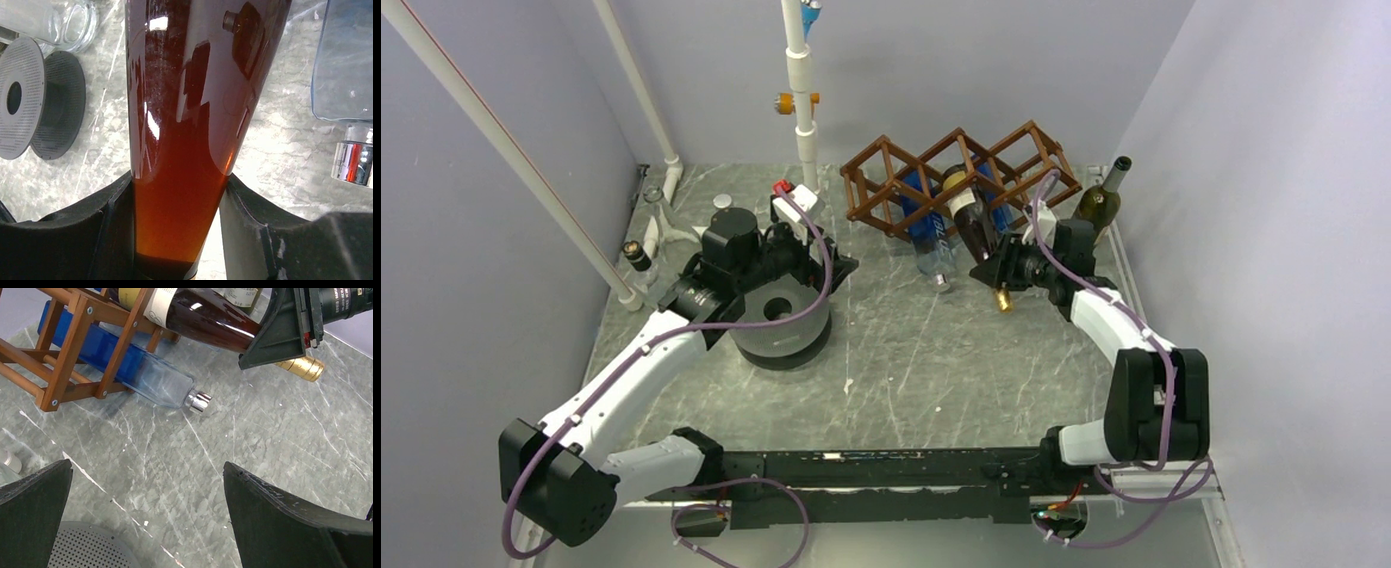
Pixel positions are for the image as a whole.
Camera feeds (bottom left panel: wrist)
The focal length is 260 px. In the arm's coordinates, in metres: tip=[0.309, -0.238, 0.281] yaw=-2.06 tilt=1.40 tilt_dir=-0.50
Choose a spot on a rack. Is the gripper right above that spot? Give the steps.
Rack: at (64, 349)
Where the gripper would land: (142, 538)
Gap right in the image: about -0.087 m
Gap up in the image: about 0.148 m
Image right, in the arm's axes = (cos(yaw), sin(yaw)) = (cos(-2.06), sin(-2.06)) = (-0.470, -0.883)
Image up, in the arm's axes = (-sin(yaw), cos(yaw)) = (0.883, -0.470)
Move = gap right * image right + gap up * image up = -0.087 * (-0.470, -0.883) + 0.148 * (0.883, -0.470) = (0.172, 0.007) m
Target = tip + move = (0.309, -0.238) + (0.172, 0.007) = (0.481, -0.231) m
Length of the move = sqrt(0.172^2 + 0.007^2) = 0.172 m
Lined up (within 0.02 m)? 0.172 >= 0.02, so no
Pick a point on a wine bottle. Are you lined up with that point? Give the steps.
Wine bottle: at (205, 319)
Where the gripper would land: (142, 538)
Gap right in the image: about 0.072 m
Gap up in the image: about 0.254 m
Image right, in the arm's axes = (cos(yaw), sin(yaw)) = (cos(-2.06), sin(-2.06)) = (-0.470, -0.883)
Image up, in the arm's axes = (-sin(yaw), cos(yaw)) = (0.883, -0.470)
Move = gap right * image right + gap up * image up = 0.072 * (-0.470, -0.883) + 0.254 * (0.883, -0.470) = (0.190, -0.183) m
Target = tip + move = (0.309, -0.238) + (0.190, -0.183) = (0.499, -0.421) m
Length of the move = sqrt(0.190^2 + (-0.183)^2) = 0.264 m
Lined up (within 0.02 m)? 0.264 >= 0.02, so no
